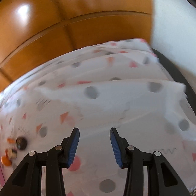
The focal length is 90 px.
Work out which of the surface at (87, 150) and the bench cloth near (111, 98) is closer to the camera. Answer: The surface at (87, 150) is in front.
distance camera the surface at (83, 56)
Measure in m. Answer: Maybe 0.336 m.
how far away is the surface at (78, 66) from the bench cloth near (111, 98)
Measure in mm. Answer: 147 mm or so.
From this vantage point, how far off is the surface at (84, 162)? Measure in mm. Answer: Looks like 151 mm.
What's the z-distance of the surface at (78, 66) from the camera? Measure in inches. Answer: 10.5 in, roughly.
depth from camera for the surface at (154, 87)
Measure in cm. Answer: Maybe 16.1 cm.
